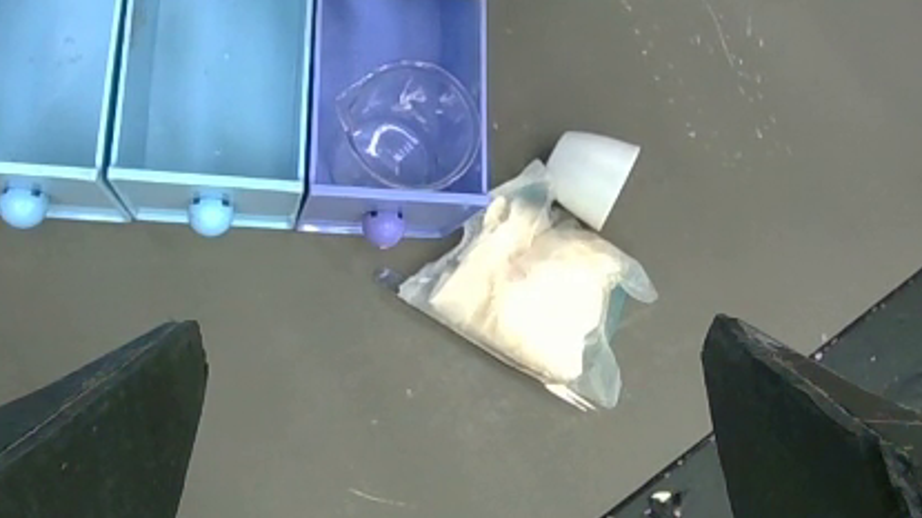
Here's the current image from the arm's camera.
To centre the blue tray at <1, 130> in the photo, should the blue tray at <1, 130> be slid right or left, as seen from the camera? Right
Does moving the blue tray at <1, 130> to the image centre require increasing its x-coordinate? Yes
